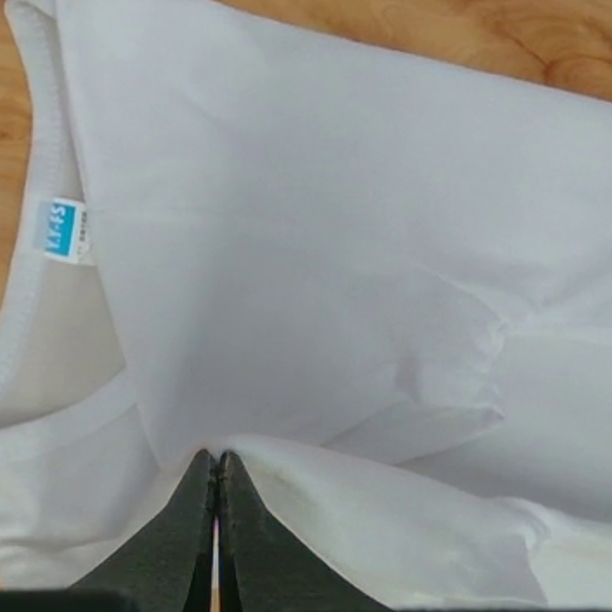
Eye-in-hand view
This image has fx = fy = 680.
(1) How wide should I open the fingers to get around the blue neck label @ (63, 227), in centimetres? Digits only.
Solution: 1.7
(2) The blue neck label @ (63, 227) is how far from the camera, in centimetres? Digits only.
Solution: 28.4
